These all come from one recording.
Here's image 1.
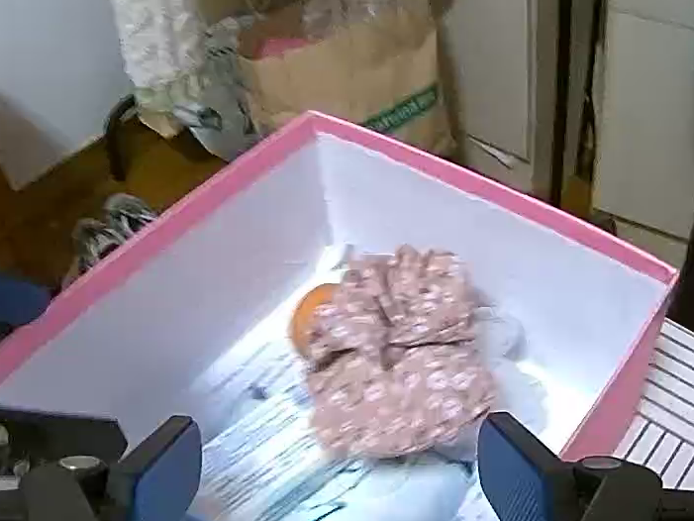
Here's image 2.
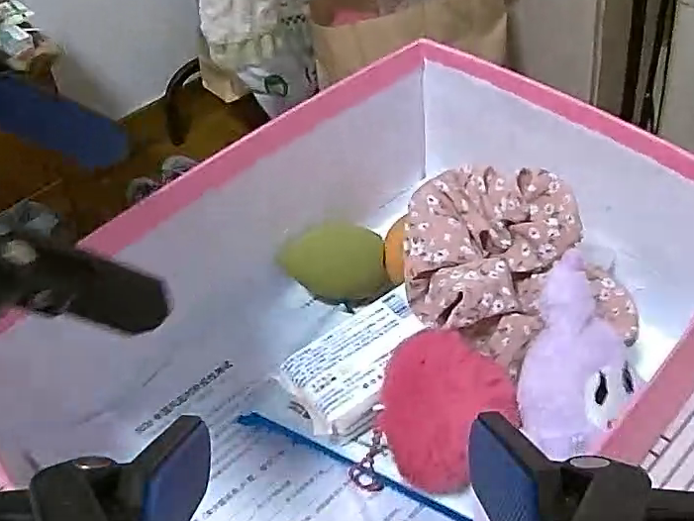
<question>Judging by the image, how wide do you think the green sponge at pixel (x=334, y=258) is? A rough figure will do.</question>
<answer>~5 centimetres</answer>
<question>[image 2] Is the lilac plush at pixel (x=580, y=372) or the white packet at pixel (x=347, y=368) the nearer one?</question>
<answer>The lilac plush</answer>
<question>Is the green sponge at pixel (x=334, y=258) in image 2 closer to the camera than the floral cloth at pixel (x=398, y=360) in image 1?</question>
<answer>No</answer>
